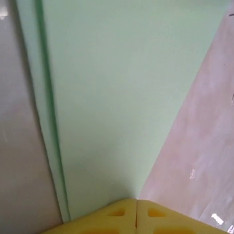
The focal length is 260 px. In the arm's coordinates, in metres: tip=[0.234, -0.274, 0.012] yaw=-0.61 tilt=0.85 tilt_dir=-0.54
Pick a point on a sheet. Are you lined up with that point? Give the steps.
Sheet: at (126, 76)
Where the gripper would land if lowered vertically: (130, 209)
Error right in the picture ≈ -0.001 m
Error up in the picture ≈ 0.050 m
Picture right, in the arm's axes = (cos(yaw), sin(yaw)) = (cos(-0.61), sin(-0.61)) = (0.820, -0.573)
Picture up, in the arm's axes = (-sin(yaw), cos(yaw)) = (0.573, 0.820)
Move = error right × picture right + error up × picture up = -0.001 × (0.820, -0.573) + 0.050 × (0.573, 0.820) = (0.028, 0.042) m
New position = tip + move = (0.234, -0.274) + (0.028, 0.042) = (0.262, -0.232) m
Length of the move = √(0.028² + 0.042²) = 0.050 m
Lined up (within 0.02 m)? 0.050 ≥ 0.02, so no
